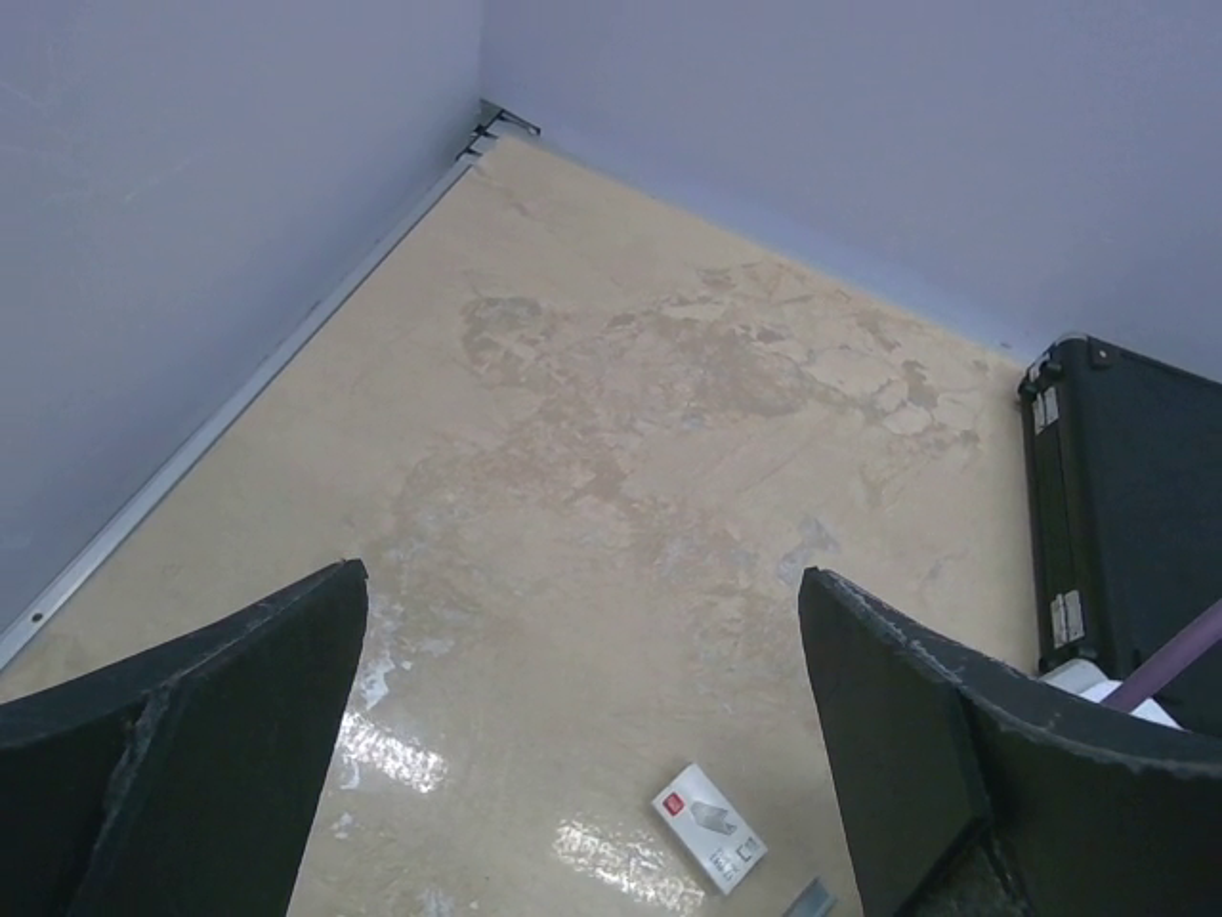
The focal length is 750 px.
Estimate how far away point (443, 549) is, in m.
0.422
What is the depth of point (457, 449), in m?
0.458
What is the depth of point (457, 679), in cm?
38.6
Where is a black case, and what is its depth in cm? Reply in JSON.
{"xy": [1121, 428], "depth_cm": 50.7}
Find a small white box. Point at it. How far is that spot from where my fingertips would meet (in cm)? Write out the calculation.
Where the fingertips would meet: pixel (581, 587), depth ~ 14.8 cm
Small white box: pixel (694, 807), depth ~ 36.1 cm
Forward = object depth - fingertip depth = 36.1 - 14.8 = 21.3 cm
Right of the fingertips ~ 4.3 cm
Down from the fingertips ~ 14.2 cm
Total distance = sqrt(forward**2 + right**2 + down**2) = sqrt(21.3**2 + 4.3**2 + 14.2**2) = 26.0 cm
